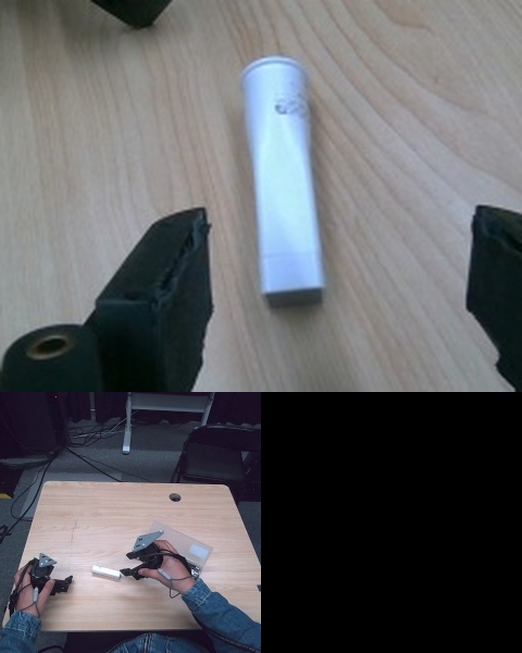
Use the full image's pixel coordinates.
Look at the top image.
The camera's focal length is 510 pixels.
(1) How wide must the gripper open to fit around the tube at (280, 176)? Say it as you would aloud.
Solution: Nineteen millimetres.
